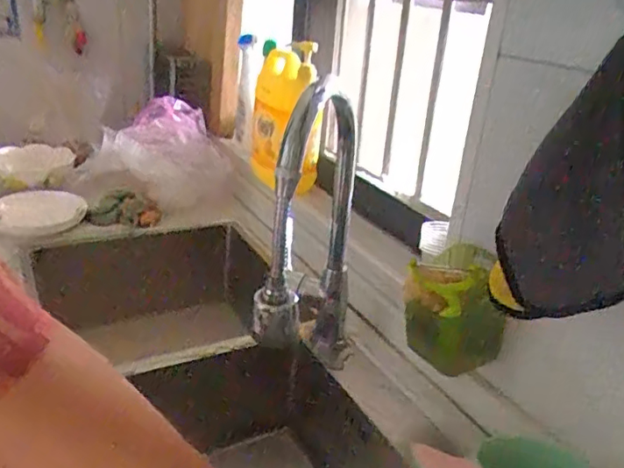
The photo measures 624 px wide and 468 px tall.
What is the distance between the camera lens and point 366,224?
0.933 m

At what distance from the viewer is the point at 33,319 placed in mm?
231

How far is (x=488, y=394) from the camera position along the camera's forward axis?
67.5 centimetres

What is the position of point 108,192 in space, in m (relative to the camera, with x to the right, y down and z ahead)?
(-0.421, -0.086, 1.169)

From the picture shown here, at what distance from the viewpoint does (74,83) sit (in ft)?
4.438

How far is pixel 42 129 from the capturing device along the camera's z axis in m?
1.359

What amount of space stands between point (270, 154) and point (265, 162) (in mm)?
21

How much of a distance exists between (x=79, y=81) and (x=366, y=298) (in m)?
0.930

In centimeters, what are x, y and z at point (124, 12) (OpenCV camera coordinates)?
(-50.4, -59.4, 151.8)

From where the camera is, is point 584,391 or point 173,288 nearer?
point 584,391

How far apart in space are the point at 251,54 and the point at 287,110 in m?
0.361

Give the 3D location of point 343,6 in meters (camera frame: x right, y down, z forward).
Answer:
(0.076, -0.538, 1.338)

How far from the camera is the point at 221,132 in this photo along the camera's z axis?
1401 mm

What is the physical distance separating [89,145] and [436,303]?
3.096ft

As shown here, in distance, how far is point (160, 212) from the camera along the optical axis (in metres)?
1.153

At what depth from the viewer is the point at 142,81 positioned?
1534 mm

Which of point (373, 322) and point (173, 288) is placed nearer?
point (373, 322)

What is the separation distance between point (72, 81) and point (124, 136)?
0.299 meters

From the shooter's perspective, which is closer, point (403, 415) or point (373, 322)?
point (403, 415)

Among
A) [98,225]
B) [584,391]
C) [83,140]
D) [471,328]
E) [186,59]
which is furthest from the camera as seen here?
[186,59]

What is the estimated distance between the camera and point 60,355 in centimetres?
23.4

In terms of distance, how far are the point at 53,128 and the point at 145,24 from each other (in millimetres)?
403

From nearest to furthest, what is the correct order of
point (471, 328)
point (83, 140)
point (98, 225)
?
point (471, 328)
point (98, 225)
point (83, 140)
